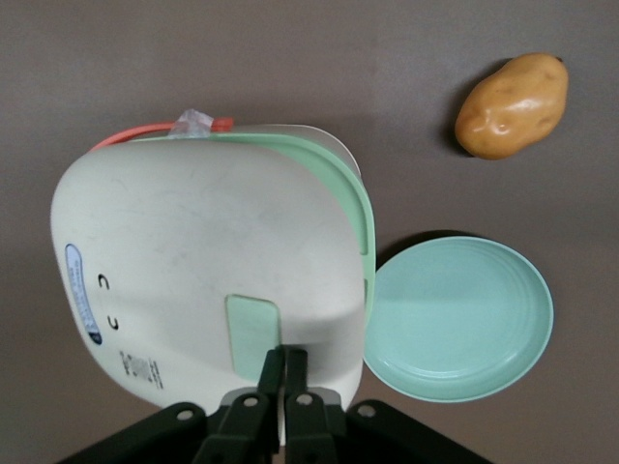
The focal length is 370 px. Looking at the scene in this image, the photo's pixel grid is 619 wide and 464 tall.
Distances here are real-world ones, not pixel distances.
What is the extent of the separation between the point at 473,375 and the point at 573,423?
0.142 m

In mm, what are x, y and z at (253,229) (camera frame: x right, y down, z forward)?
(-23, -1, 146)

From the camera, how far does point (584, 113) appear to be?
0.325m

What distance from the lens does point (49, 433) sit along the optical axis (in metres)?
0.520

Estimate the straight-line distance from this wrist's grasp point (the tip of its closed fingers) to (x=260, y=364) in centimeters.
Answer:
1.5

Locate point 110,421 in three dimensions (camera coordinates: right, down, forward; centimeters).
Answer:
(-27.6, 25.8, 50.1)

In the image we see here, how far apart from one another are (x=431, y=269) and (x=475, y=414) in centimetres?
20.2

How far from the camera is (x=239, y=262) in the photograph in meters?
0.151

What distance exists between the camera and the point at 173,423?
0.098 meters

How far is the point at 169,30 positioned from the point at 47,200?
0.229 meters

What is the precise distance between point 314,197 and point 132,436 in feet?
0.323

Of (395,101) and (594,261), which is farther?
(594,261)

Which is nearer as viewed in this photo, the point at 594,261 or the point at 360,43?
the point at 360,43

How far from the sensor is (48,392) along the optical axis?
0.495 m

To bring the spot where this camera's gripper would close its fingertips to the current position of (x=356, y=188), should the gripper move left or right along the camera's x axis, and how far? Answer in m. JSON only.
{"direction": "right", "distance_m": 0.033}

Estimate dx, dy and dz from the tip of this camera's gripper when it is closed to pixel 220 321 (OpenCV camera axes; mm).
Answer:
(-31, -14, 8)

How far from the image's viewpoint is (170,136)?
20.9cm

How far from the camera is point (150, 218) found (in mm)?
165

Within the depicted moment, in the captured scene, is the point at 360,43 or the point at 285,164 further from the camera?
the point at 360,43

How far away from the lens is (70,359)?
18.62 inches

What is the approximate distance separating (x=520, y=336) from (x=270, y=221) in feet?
1.178

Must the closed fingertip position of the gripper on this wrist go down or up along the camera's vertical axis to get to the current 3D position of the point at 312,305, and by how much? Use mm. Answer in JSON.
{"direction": "up", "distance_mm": 25}

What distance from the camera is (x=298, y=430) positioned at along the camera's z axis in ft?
0.302

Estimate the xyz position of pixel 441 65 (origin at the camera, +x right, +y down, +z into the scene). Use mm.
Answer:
(112, -147, 324)

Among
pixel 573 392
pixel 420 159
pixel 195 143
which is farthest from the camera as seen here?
pixel 573 392

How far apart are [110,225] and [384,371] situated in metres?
0.337

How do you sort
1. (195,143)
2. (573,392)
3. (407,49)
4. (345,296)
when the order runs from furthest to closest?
(573,392), (407,49), (195,143), (345,296)
